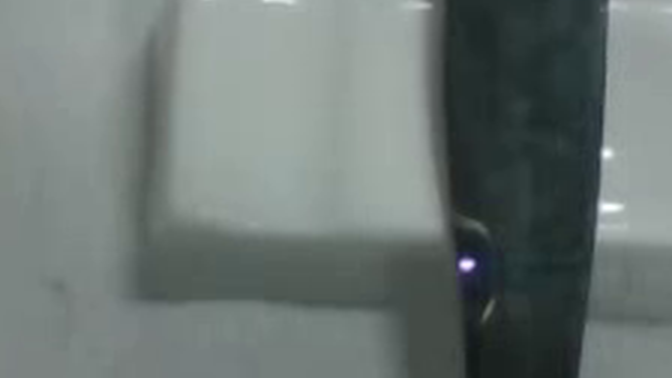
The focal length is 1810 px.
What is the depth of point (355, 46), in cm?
21.0
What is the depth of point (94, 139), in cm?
22.1
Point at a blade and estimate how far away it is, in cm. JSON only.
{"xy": [526, 16], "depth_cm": 20.7}
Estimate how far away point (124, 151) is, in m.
0.221
